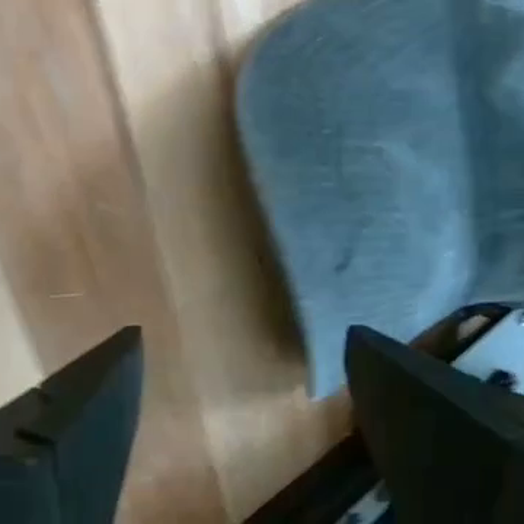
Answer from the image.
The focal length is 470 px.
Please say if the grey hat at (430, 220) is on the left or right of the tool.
Right.

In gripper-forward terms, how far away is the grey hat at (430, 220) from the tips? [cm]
7.2 centimeters.

